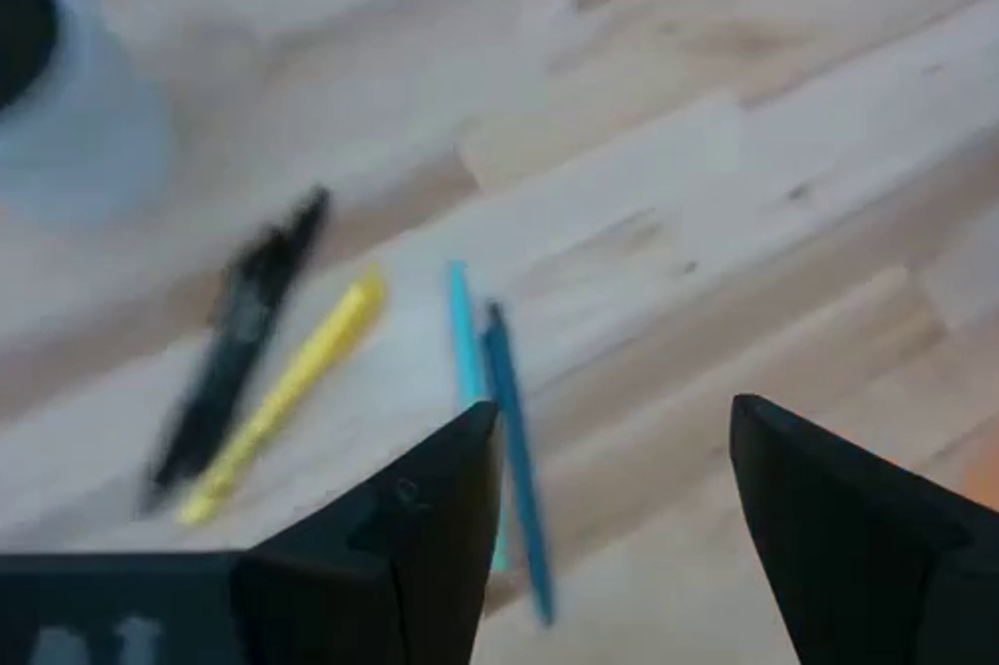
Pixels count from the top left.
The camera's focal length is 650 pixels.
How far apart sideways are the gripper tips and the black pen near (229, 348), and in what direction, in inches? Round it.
6 inches left

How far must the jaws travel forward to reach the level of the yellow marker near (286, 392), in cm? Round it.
about 16 centimeters

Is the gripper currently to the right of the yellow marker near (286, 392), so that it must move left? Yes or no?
yes

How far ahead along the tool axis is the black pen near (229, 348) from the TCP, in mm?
about 174 millimeters

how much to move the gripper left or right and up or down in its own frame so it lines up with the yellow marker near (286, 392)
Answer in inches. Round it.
5 inches left, 3 inches down

